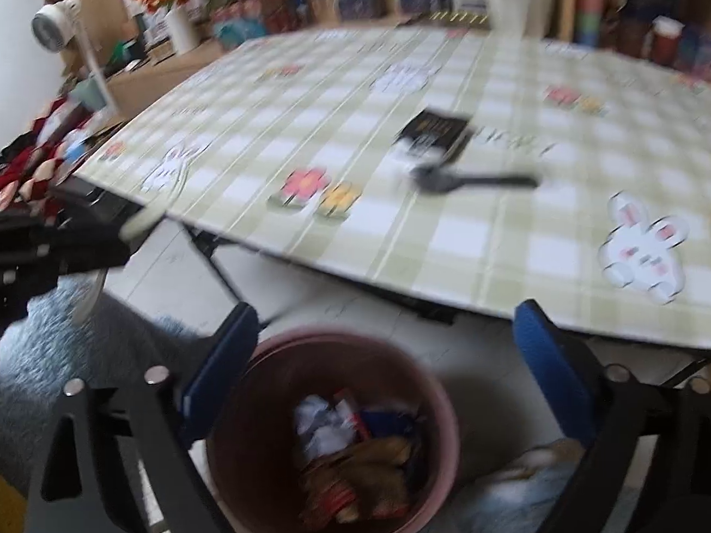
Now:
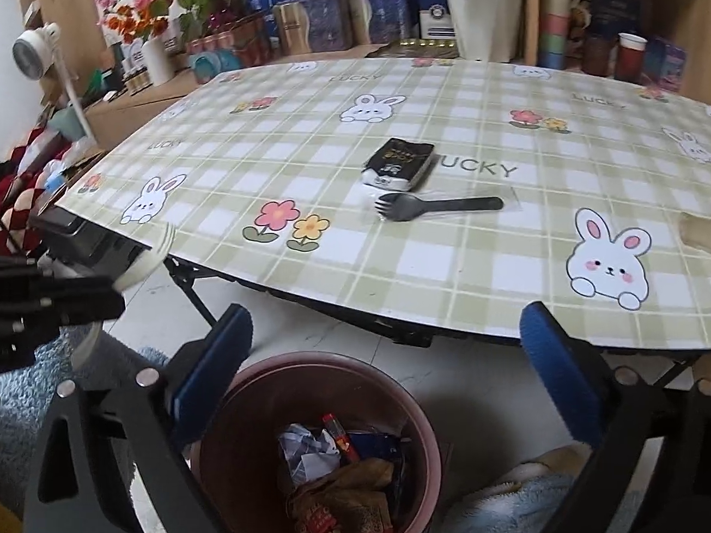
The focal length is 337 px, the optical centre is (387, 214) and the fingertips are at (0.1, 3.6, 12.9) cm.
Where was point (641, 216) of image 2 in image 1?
[675, 207]
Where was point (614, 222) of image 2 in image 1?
[649, 211]
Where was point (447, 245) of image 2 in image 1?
[481, 222]
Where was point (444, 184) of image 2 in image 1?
[479, 159]
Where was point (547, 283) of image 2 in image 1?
[582, 268]
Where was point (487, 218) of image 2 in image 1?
[522, 197]
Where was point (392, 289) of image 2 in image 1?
[424, 265]
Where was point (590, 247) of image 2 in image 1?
[624, 234]
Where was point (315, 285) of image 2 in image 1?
[344, 257]
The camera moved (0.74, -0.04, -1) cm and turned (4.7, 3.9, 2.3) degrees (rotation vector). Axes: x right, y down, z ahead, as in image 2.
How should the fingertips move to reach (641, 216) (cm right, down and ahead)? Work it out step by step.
In image 1: (675, 207)
Lens distortion: too large to triangulate
Depth by eye ~ 24.1 cm
Right of the camera ~ 23.0 cm
Down from the camera ~ 0.2 cm
From the fingertips = (right, down, depth) - fingertips = (23.0, 0.2, 24.1) - (0.1, 3.6, 12.9) = (22.9, -3.4, 11.2) cm
Would closing now pinch that exact spot? no
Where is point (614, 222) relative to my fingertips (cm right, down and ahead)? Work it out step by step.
In image 1: (649, 211)
Lens distortion: too large to triangulate
Depth by eye ~ 24.0 cm
Right of the camera ~ 19.4 cm
Down from the camera ~ 0.7 cm
From the fingertips = (right, down, depth) - fingertips = (19.4, 0.7, 24.0) - (0.1, 3.6, 12.9) = (19.3, -2.9, 11.1) cm
Would closing now pinch that exact spot? no
